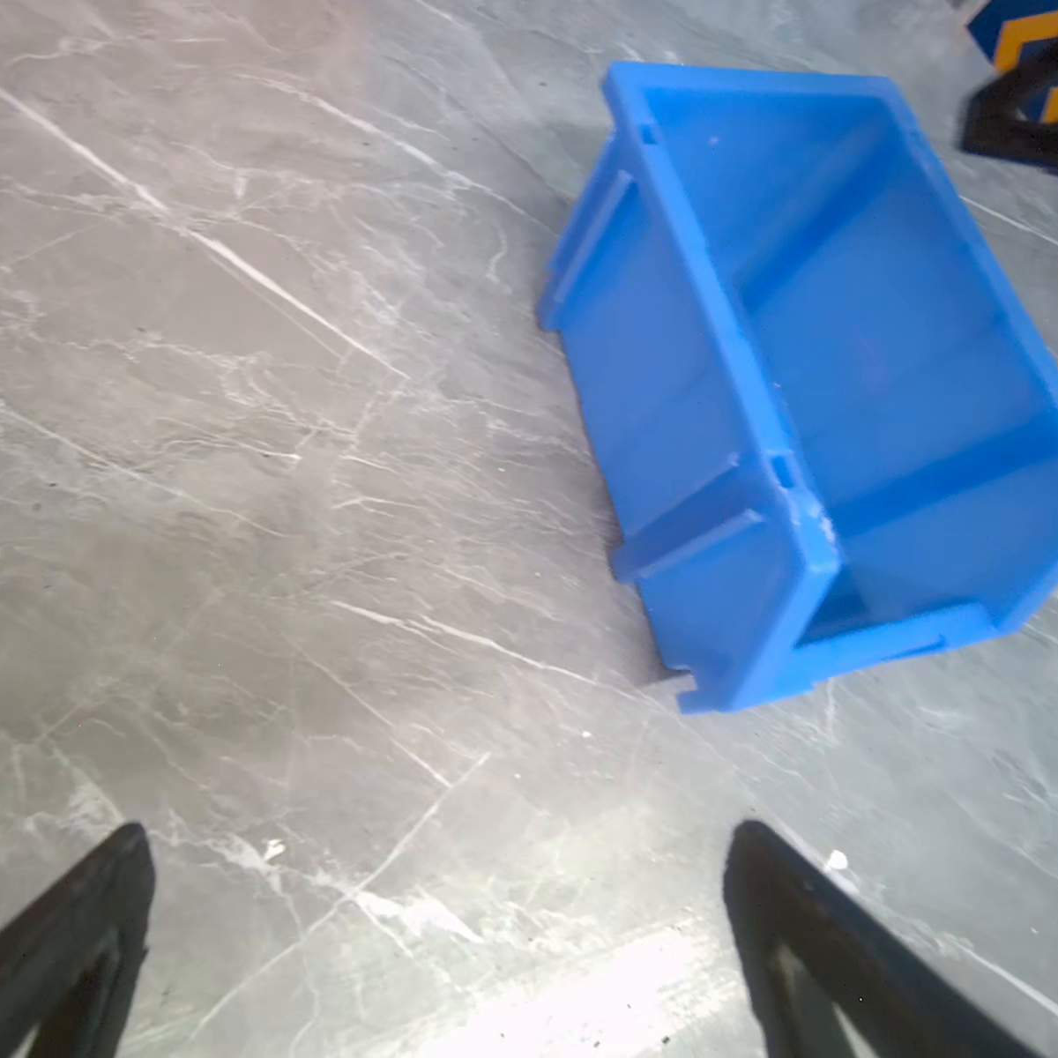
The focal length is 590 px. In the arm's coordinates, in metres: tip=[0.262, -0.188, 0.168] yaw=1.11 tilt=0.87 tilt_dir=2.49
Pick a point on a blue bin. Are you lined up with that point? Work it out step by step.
Blue bin: at (867, 487)
Spot straight below the gripper: (355, 811)
Offset right in the picture ≈ 0.253 m
Offset up in the picture ≈ 0.140 m
Picture right, in the arm's axes = (cos(yaw), sin(yaw)) = (cos(1.11), sin(1.11)) = (0.445, 0.896)
Picture up, in the arm's axes = (-sin(yaw), cos(yaw)) = (-0.896, 0.445)
Move = offset right × picture right + offset up × picture up = 0.253 × (0.445, 0.896) + 0.140 × (-0.896, 0.445) = (-0.013, 0.289) m
Target = tip + move = (0.262, -0.188) + (-0.013, 0.289) = (0.249, 0.101) m
Length of the move = √((-0.013)² + 0.289²) = 0.289 m
Lined up (within 0.02 m)? 0.289 ≥ 0.02, so no
